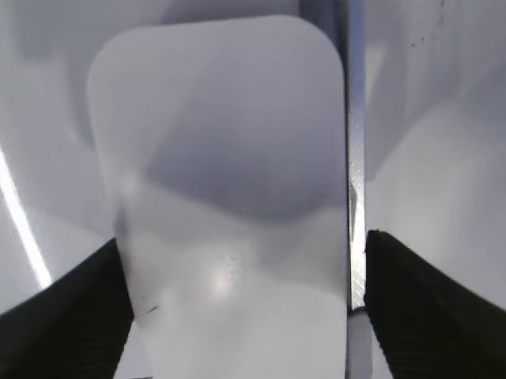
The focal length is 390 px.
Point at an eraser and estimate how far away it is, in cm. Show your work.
Pixel: (222, 174)
Opposite edges: (112, 201), (345, 196)
Size in pixels = √((345 − 112)² + (201 − 196)²) = 233 px
True size ≈ 5.9 cm
Depth = focal length × true size ÷ size in pixels = 390 × 5.9 ÷ 233 = 9.9 cm
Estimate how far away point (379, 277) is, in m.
0.107
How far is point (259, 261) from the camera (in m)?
0.104
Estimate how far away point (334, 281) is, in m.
0.108
